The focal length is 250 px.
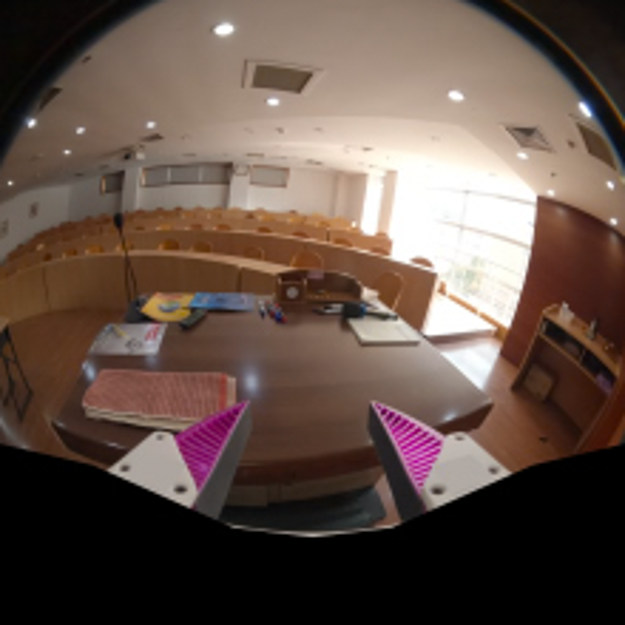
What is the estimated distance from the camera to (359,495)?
3.264 ft

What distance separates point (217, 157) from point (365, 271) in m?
5.04

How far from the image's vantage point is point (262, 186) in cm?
674.2

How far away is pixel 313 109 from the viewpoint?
1.90 meters

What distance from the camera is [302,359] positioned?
28.82 inches

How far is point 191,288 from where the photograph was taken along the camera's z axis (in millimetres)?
2469

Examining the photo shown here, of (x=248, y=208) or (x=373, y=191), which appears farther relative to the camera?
(x=248, y=208)

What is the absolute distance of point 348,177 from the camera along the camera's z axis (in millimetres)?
7091

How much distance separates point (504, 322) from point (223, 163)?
323.20 inches

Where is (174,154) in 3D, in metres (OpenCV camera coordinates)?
(-3.152, -3.598, 4.128)

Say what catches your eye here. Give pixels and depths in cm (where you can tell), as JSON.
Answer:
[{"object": "shelf", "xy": [563, 359]}, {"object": "white sheet", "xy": [384, 330], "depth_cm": 96.3}, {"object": "dark brown table", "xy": [308, 379], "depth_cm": 64.7}, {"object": "folded pinkish towel", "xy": [160, 396], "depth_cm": 46.9}, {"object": "book", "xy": [129, 339], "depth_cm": 65.5}]

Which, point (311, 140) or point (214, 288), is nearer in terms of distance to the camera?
point (214, 288)

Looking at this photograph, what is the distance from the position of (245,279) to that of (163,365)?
174.4 cm

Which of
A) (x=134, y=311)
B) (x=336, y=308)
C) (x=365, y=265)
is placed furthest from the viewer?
(x=365, y=265)

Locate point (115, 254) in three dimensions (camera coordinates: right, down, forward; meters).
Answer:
(-2.515, -0.739, 2.332)

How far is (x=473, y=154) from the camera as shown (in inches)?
82.01

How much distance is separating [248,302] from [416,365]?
722 millimetres

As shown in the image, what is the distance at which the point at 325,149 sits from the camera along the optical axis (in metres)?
3.95
